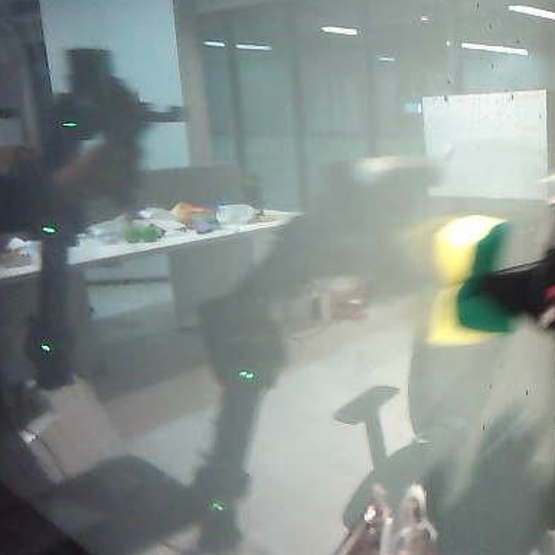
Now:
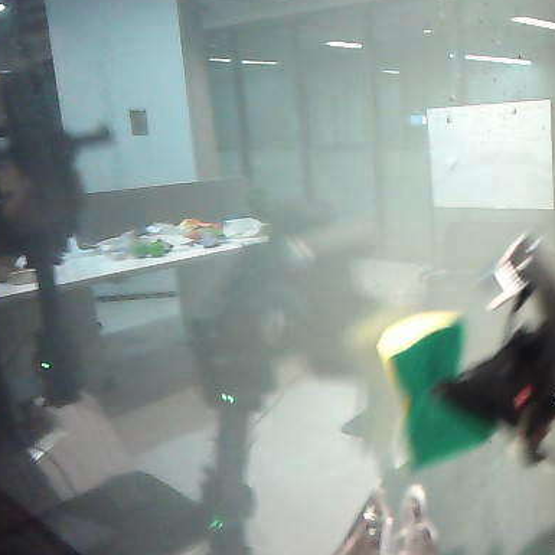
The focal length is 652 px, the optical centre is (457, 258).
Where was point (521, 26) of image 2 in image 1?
[518, 15]
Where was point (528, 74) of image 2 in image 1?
[525, 63]
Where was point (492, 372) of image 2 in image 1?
moved
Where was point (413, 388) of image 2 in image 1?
moved
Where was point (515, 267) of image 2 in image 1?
moved
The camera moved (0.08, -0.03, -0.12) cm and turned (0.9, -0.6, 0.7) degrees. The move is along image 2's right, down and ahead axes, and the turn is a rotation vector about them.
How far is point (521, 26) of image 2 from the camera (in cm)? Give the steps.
Match in image 1: (518, 15)
Lens distortion: small
With the camera's turn undone = (518, 15) rotated by (-0.9, 0.6, -0.7) degrees = (522, 26)
Parallax in x = 522 - 521 = 1 px, too small to triangulate
Estimated depth ≈ 67.2 cm
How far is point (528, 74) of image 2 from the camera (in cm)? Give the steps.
Match in image 1: (525, 63)
Lens distortion: small
With the camera's turn undone = (525, 63) rotated by (-0.9, 0.6, -0.7) degrees = (529, 73)
Parallax in x = 529 - 528 = 1 px, too small to triangulate
Estimated depth ≈ 68.8 cm
